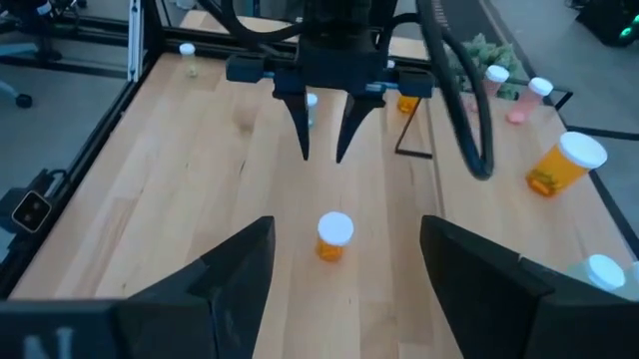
Prompt: To help a person at the camera spot the small orange bottle at (335, 228), should I tell them it's left or right of the pink-capped bottle at (540, 86)?
Response: left

Prompt: Which direction, left or right, should a viewer glance to move from the pink-capped bottle at (540, 86) over to the small orange bottle at (335, 228) in this picture?
Response: left

Prompt: If objects in the photo were listed from top to bottom, which of the small orange bottle at (335, 228) or the white cap at (582, 150) would come earlier?
Response: the white cap

Prompt: After mirroring the image top-to-bottom, which would appear higher, the white cap at (582, 150) or the pink-capped bottle at (540, 86)?
Response: the white cap

